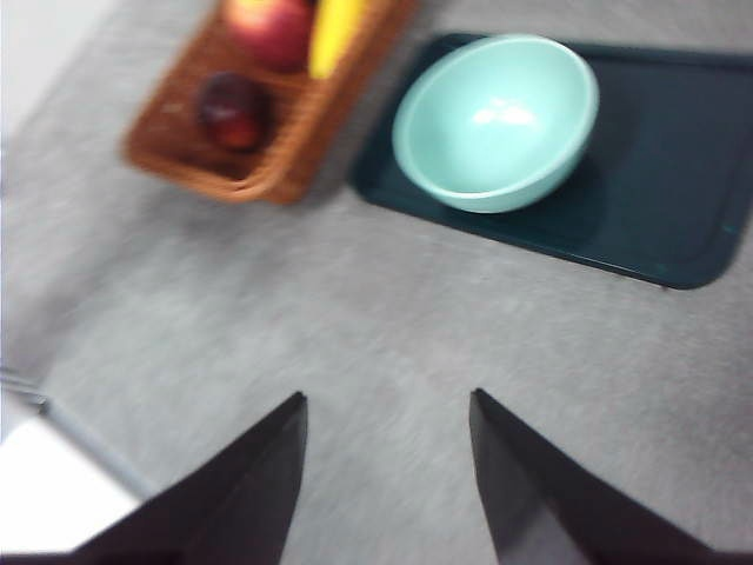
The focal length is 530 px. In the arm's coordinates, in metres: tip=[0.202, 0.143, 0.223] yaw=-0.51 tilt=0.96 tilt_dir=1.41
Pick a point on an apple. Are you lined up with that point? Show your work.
Apple: at (272, 25)
Where the gripper would land, going straight down: (550, 505)
Error right in the image ≈ -0.161 m
Error up in the image ≈ 0.373 m
Image right, in the arm's axes = (cos(yaw), sin(yaw)) = (cos(-0.51), sin(-0.51)) = (0.873, -0.488)
Image up, in the arm's axes = (-sin(yaw), cos(yaw)) = (0.488, 0.873)
Move = error right * image right + error up * image up = -0.161 * (0.873, -0.488) + 0.373 * (0.488, 0.873) = (0.041, 0.404) m
New position = tip + move = (0.202, 0.143) + (0.041, 0.404) = (0.243, 0.547) m
Length of the move = sqrt(0.041^2 + 0.404^2) = 0.406 m
Lined up (within 0.02 m)? 0.406 >= 0.02, so no
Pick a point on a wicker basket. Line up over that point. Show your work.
Wicker basket: at (281, 166)
Where the gripper would land, going straight down: (550, 505)
Error right in the image ≈ -0.144 m
Error up in the image ≈ 0.224 m
Image right, in the arm's axes = (cos(yaw), sin(yaw)) = (cos(-0.51), sin(-0.51)) = (0.873, -0.488)
Image up, in the arm's axes = (-sin(yaw), cos(yaw)) = (0.488, 0.873)
Move = error right * image right + error up * image up = -0.144 * (0.873, -0.488) + 0.224 * (0.488, 0.873) = (-0.016, 0.266) m
New position = tip + move = (0.202, 0.143) + (-0.016, 0.266) = (0.186, 0.409) m
Length of the move = sqrt((-0.016)^2 + 0.266^2) = 0.266 m
Lined up to begin with (within 0.02 m)? 0.266 >= 0.02, so no
